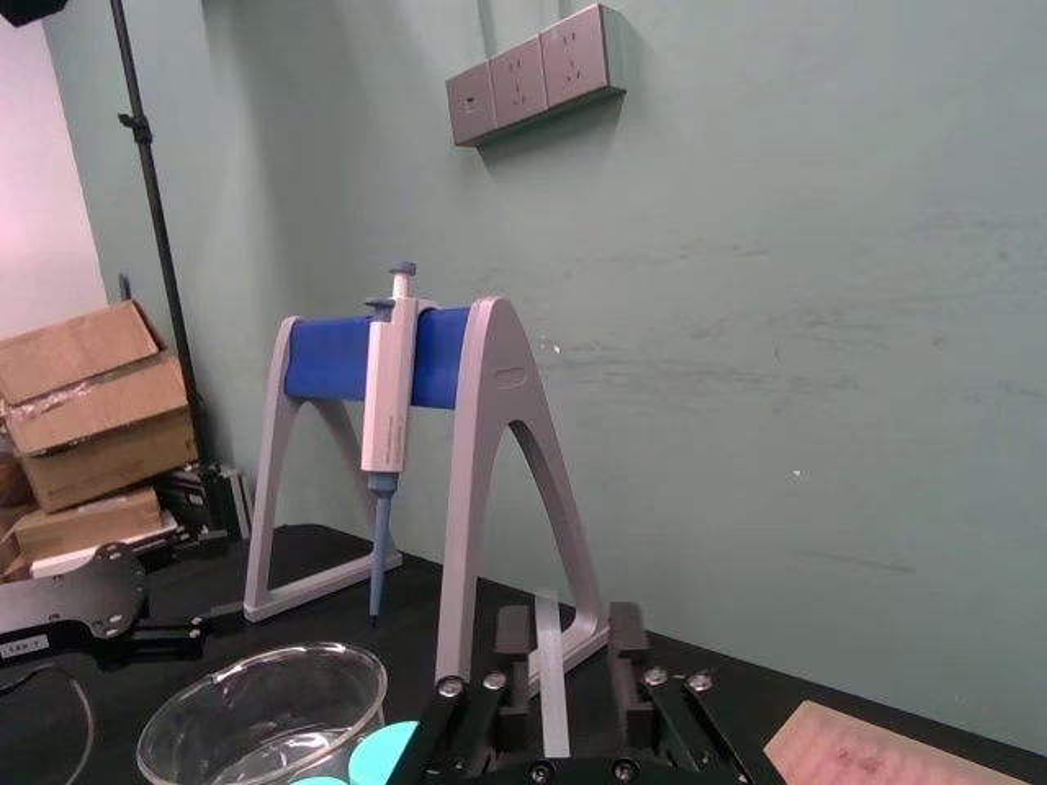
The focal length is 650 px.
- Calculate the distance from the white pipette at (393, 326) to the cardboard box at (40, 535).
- roughly 1.601 metres
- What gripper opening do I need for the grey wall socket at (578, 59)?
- roughly 0.094 metres
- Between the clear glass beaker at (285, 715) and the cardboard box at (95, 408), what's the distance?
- Just about 1.633 metres.
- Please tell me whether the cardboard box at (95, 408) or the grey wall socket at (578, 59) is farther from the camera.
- The farther one is the cardboard box.
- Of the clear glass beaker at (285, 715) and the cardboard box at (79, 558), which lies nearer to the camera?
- It's the clear glass beaker.
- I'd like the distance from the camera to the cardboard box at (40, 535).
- Close to 1.544 metres.
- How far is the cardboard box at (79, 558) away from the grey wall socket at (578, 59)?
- They're about 1.581 metres apart.
